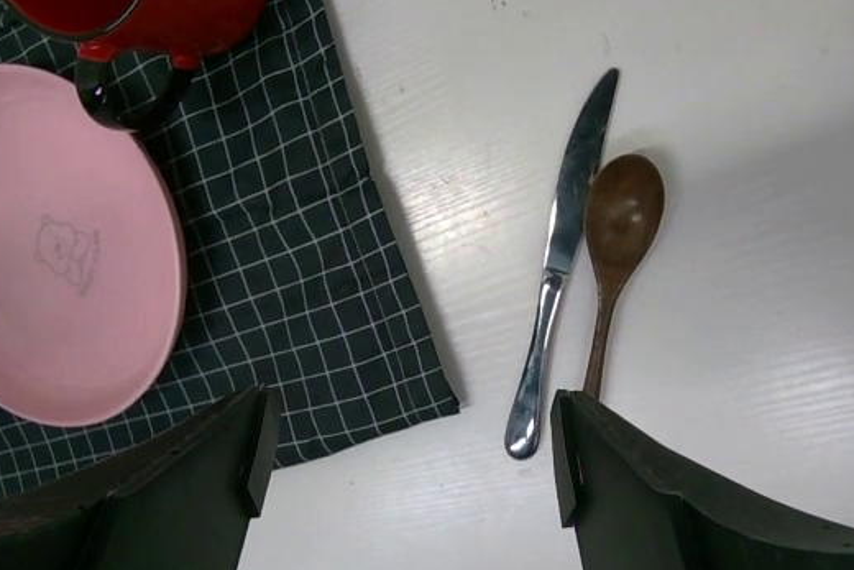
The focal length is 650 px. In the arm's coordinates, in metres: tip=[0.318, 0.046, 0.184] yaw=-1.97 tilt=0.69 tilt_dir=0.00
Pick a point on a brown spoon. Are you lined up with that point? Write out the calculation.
Brown spoon: at (624, 206)
Where the gripper would land if lowered vertically: (535, 280)
Offset right in the image ≈ 0.039 m
Offset up in the image ≈ 0.036 m
Image right, in the arm's axes = (cos(yaw), sin(yaw)) = (cos(-1.97), sin(-1.97)) = (-0.389, -0.921)
Image up, in the arm's axes = (-sin(yaw), cos(yaw)) = (0.921, -0.389)
Move = offset right × image right + offset up × image up = 0.039 × (-0.389, -0.921) + 0.036 × (0.921, -0.389) = (0.018, -0.050) m
Goal = tip + move = (0.318, 0.046) + (0.018, -0.050) = (0.336, -0.004) m
Distance to move = √(0.018² + (-0.050)²) = 0.053 m
Lined up (within 0.02 m)? 0.053 ≥ 0.02, so no
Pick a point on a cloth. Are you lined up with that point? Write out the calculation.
Cloth: at (303, 301)
Where the gripper would land if lowered vertically: (535, 280)
Offset right in the image ≈ -0.118 m
Offset up in the image ≈ -0.016 m
Image right, in the arm's axes = (cos(yaw), sin(yaw)) = (cos(-1.97), sin(-1.97)) = (-0.389, -0.921)
Image up, in the arm's axes = (-sin(yaw), cos(yaw)) = (0.921, -0.389)
Move = offset right × image right + offset up × image up = -0.118 × (-0.389, -0.921) + (-0.016) × (0.921, -0.389) = (0.031, 0.115) m
Goal = tip + move = (0.318, 0.046) + (0.031, 0.115) = (0.349, 0.161) m
Distance to move = √(0.031² + 0.115²) = 0.119 m
Lined up (within 0.02 m)? 0.119 ≥ 0.02, so no
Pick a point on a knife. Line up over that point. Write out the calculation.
Knife: at (583, 148)
Where the gripper would land if lowered vertically: (535, 280)
Offset right in the image ≈ 0.019 m
Offset up in the image ≈ 0.060 m
Image right, in the arm's axes = (cos(yaw), sin(yaw)) = (cos(-1.97), sin(-1.97)) = (-0.389, -0.921)
Image up, in the arm's axes = (-sin(yaw), cos(yaw)) = (0.921, -0.389)
Move = offset right × image right + offset up × image up = 0.019 × (-0.389, -0.921) + 0.060 × (0.921, -0.389) = (0.048, -0.041) m
Goal = tip + move = (0.318, 0.046) + (0.048, -0.041) = (0.366, 0.005) m
Distance to move = √(0.048² + (-0.041)²) = 0.063 m
Lined up already (within 0.02 m)? 0.063 ≥ 0.02, so no
